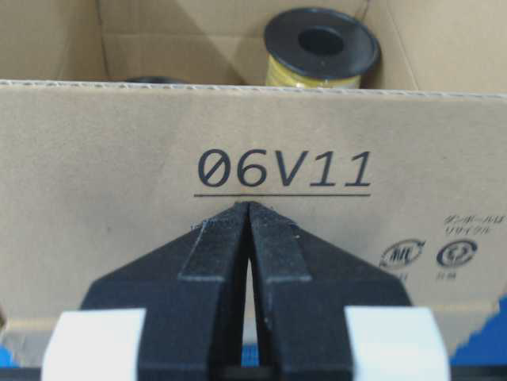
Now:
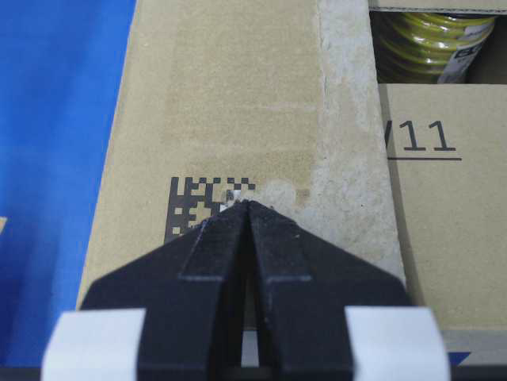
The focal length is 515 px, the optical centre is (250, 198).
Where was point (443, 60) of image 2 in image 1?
hidden
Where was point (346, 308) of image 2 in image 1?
on the gripper
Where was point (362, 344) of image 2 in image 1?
on the gripper
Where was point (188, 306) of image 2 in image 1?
on the gripper
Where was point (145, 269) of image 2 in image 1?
on the gripper
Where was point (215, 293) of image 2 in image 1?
on the gripper
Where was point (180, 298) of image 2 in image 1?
on the gripper
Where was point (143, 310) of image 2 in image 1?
on the gripper
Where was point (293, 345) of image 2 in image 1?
on the gripper
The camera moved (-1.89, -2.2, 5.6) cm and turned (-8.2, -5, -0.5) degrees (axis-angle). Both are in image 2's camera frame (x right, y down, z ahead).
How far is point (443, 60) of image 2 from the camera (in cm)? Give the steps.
Same point in image 1: hidden, so can't triangulate
Depth by eye ≈ 29.4 cm
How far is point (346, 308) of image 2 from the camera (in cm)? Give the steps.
Same point in image 1: it moves with the camera, so can't triangulate
Depth by eye ≈ 8.4 cm
